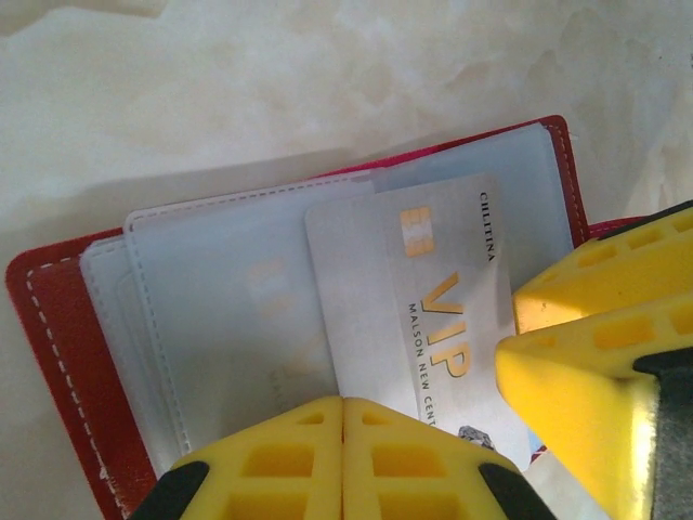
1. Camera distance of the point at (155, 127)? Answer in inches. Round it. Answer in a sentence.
The point at (155, 127) lies at roughly 3 inches from the camera.
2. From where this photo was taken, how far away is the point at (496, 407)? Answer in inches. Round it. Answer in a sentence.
Relative to the camera, the point at (496, 407) sits at a depth of 5 inches.
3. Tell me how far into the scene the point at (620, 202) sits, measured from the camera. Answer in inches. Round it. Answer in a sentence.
Along the camera's viewing axis, the point at (620, 202) is 7 inches out.
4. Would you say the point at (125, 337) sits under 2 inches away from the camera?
No.
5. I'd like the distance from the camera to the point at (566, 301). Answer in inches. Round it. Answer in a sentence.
In this image, the depth of the point at (566, 301) is roughly 5 inches.
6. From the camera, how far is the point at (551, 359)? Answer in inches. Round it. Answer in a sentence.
The point at (551, 359) sits 3 inches from the camera.
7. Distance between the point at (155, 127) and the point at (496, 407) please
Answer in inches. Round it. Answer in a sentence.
As the crow flies, the point at (155, 127) to the point at (496, 407) is 4 inches.
